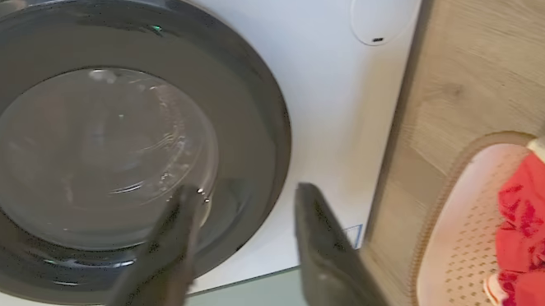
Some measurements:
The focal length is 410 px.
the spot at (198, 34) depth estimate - 17in
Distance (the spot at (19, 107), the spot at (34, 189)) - 5in
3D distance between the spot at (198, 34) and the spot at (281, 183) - 11in
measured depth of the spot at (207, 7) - 18in
